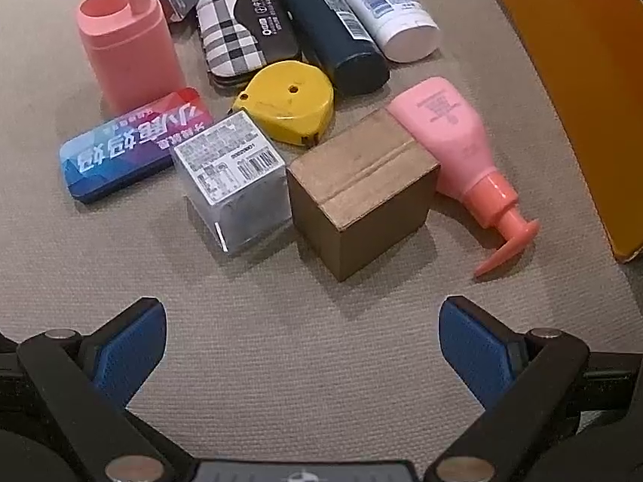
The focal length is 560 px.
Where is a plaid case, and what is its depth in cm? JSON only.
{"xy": [236, 32], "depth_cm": 34.4}
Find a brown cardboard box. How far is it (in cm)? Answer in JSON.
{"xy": [360, 190], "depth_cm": 23.0}
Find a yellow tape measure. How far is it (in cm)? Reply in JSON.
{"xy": [289, 101], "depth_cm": 30.8}
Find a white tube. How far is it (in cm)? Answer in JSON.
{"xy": [390, 13], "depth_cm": 34.0}
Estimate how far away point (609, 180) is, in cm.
26.5
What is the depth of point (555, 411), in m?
0.072
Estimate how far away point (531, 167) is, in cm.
30.0
